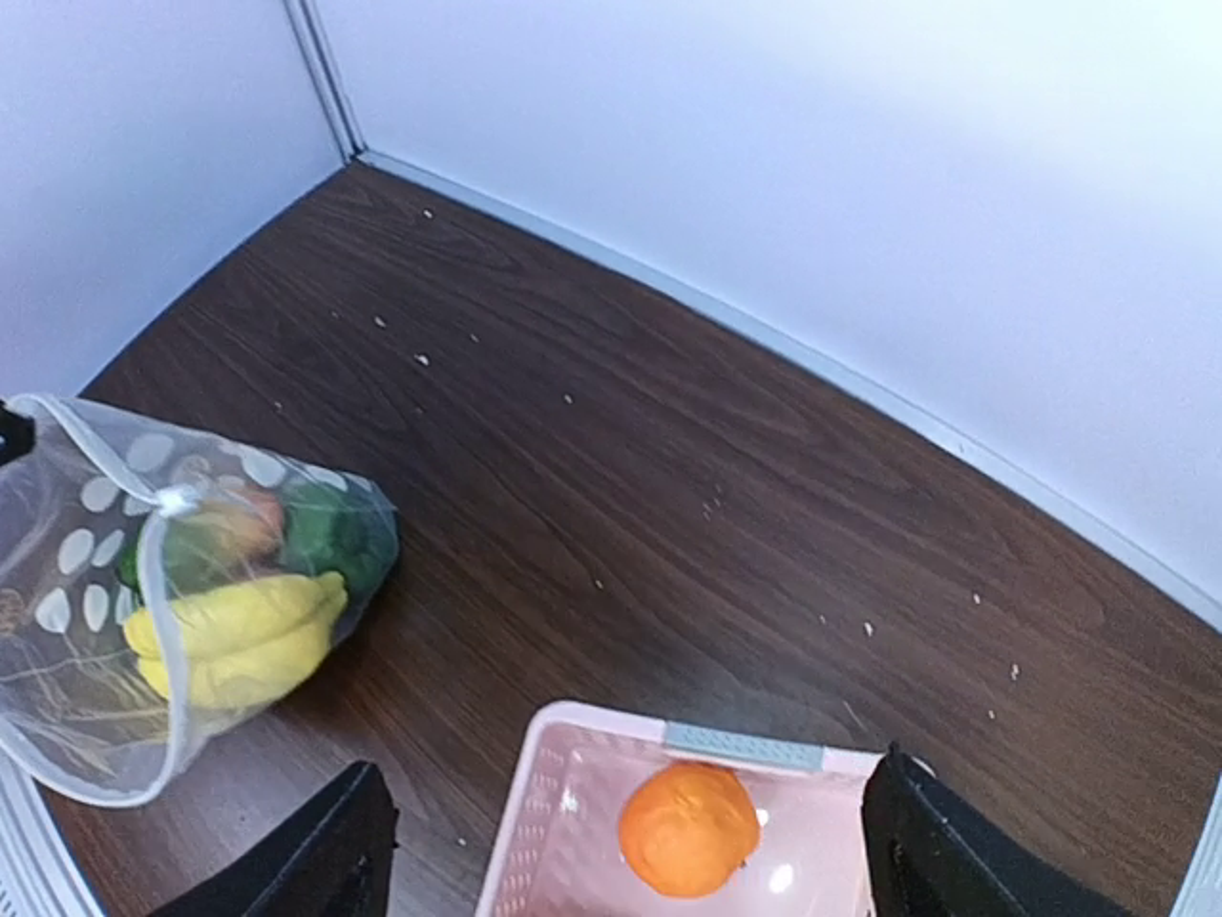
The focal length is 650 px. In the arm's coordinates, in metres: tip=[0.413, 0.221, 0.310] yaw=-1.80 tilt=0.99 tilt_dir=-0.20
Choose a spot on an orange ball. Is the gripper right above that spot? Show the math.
Orange ball: at (690, 826)
Going straight down, the gripper lands at: (651, 822)
Offset right in the image ≈ 0.018 m
Offset up in the image ≈ -0.003 m
Image right, in the arm's axes = (cos(yaw), sin(yaw)) = (cos(-1.80), sin(-1.80)) = (-0.227, -0.974)
Image up, in the arm's axes = (-sin(yaw), cos(yaw)) = (0.974, -0.227)
Move = offset right × image right + offset up × image up = 0.018 × (-0.227, -0.974) + (-0.003) × (0.974, -0.227) = (-0.007, -0.017) m
Goal = tip + move = (0.413, 0.221) + (-0.007, -0.017) = (0.406, 0.204) m
Length of the move = √((-0.007)² + (-0.017)²) = 0.018 m
Lined up (within 0.02 m)? 0.018 < 0.02, so yes
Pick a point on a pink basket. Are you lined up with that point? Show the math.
Pink basket: at (558, 864)
Going straight down, the gripper lands at: (651, 822)
Offset right in the image ≈ -0.057 m
Offset up in the image ≈ -0.026 m
Image right, in the arm's axes = (cos(yaw), sin(yaw)) = (cos(-1.80), sin(-1.80)) = (-0.227, -0.974)
Image up, in the arm's axes = (-sin(yaw), cos(yaw)) = (0.974, -0.227)
Move = offset right × image right + offset up × image up = -0.057 × (-0.227, -0.974) + (-0.026) × (0.974, -0.227) = (-0.012, 0.061) m
Goal = tip + move = (0.413, 0.221) + (-0.012, 0.061) = (0.401, 0.282) m
Length of the move = √((-0.012)² + 0.061²) = 0.062 m
Lined up (within 0.02 m)? 0.062 ≥ 0.02, so no
